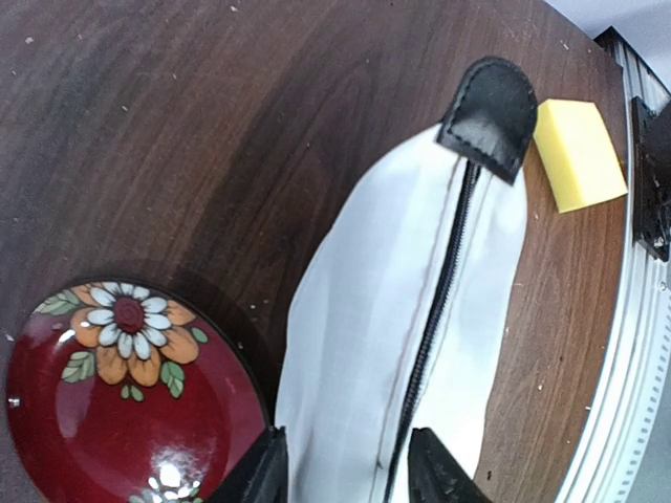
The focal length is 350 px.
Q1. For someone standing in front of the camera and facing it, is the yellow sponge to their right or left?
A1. Left.

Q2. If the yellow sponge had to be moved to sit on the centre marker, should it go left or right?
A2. Left.

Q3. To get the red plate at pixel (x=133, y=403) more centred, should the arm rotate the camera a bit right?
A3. No.

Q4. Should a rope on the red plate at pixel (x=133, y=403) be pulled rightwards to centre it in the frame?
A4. Yes.

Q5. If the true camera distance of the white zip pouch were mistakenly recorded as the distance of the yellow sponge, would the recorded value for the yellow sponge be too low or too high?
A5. Too low.

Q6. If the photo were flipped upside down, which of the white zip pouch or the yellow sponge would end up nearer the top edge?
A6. The white zip pouch.

